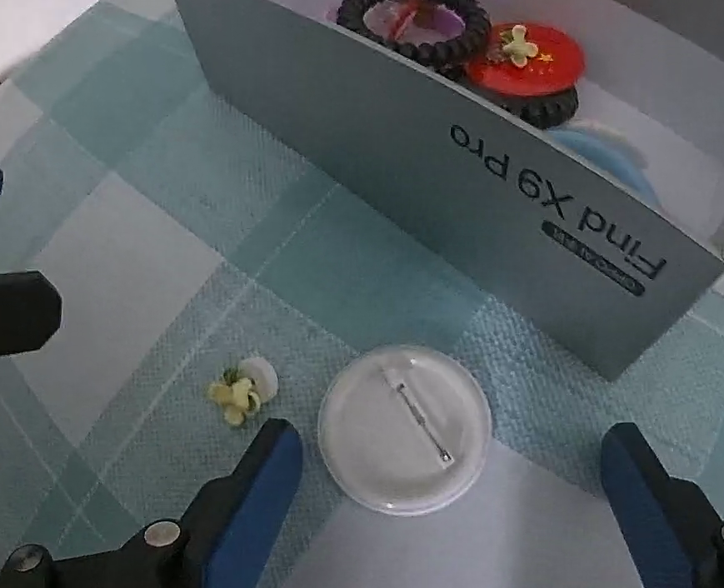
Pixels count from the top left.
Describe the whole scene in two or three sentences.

A checked cloth covers the surface, and on it lie an upturned round badge with a metal pin and a small yellow flower-shaped piece. Behind them is an open box with "Find X9 Pro" printed on its side, holding several small round items. Parts of a black and blue gripper reach in from the bottom of the view.

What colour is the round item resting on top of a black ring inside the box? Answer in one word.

Red

How far is the grey box at (x=524, y=182) located from the white pin badge at (x=405, y=430), in inches?

Approximately 2.5 in.

The red badge at (x=532, y=62): more than 10 in from the lens or not?

no

Estimate the camera's range to pixel (x=427, y=311). Report lengths in inches.

I'd estimate 5.3 in.

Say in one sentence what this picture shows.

A gripper is held over a round white pin badge lying face down on a checked cloth, next to a small yellow flower-shaped item and an open box.

How much depth separates the white pin badge at (x=405, y=430) from the woven checked tablecloth at (x=149, y=257), in inches?

Roughly 1.4 in.

